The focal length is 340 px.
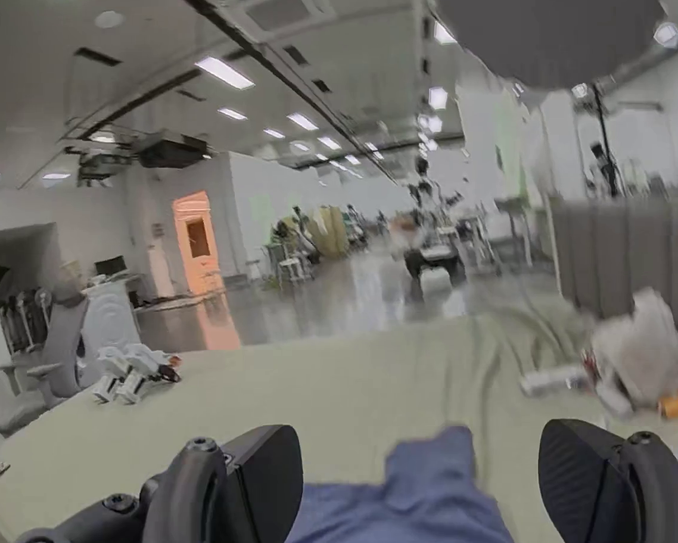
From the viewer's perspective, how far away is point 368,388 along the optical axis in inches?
32.31

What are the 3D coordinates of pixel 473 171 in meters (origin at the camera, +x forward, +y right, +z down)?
(5.674, 2.394, -1.866)

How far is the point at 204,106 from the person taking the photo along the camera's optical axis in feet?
24.255

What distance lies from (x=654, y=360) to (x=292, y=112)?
28.865ft

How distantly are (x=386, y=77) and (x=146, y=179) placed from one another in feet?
21.138

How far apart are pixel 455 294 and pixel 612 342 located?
2928 mm

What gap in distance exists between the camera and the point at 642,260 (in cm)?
53.3

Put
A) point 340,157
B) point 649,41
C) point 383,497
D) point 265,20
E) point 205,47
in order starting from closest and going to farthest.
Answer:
1. point 383,497
2. point 649,41
3. point 265,20
4. point 205,47
5. point 340,157

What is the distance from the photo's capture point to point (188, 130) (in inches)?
284.63

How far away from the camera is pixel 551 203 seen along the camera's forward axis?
103.2 centimetres

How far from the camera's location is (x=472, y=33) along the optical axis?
97.0 centimetres

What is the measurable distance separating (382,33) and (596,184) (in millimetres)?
5465

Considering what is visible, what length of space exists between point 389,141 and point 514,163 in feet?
16.729

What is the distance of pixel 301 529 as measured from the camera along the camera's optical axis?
415 millimetres

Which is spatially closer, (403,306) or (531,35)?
(531,35)

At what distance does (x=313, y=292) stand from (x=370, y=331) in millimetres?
3888

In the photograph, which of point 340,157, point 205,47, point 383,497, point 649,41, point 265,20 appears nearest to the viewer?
point 383,497

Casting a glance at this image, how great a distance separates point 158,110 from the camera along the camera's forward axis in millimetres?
6816

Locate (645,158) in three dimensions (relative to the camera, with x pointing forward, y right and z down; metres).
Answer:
(5.963, 7.802, -3.119)

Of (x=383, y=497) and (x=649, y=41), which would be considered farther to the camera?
(x=649, y=41)

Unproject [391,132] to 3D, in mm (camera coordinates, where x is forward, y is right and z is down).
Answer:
(8499, 1274, -3727)

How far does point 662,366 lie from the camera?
14.69 inches
